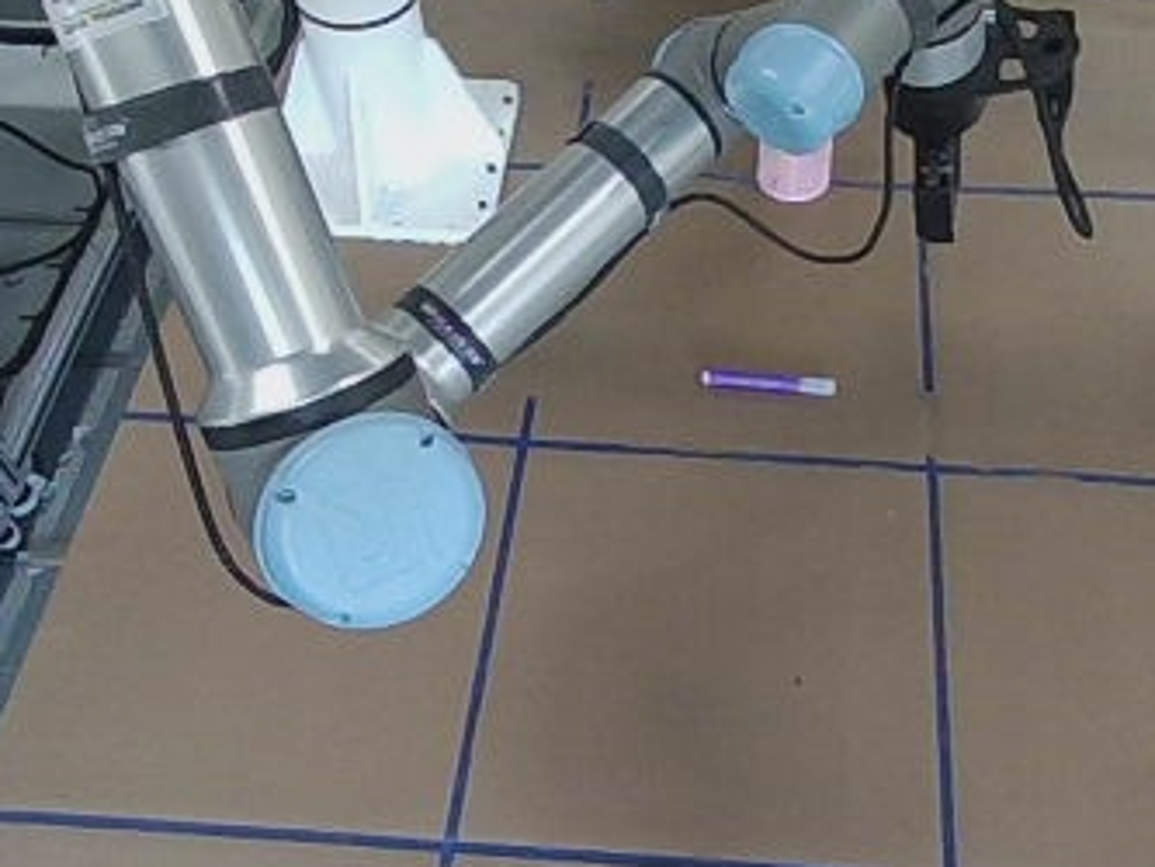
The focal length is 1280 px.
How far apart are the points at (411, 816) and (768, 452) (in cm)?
47.7
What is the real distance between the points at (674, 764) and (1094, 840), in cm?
34.3
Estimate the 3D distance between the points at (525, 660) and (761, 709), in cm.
21.0
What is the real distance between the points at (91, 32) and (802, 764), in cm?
74.4
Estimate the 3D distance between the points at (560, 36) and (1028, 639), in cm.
98.3
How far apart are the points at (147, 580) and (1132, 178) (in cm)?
113.8
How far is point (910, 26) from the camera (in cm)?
77.9
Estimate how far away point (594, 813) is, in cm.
103.9
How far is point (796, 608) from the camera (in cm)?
114.9
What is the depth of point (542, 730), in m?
1.08
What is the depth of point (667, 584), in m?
1.16
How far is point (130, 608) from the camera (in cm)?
114.7
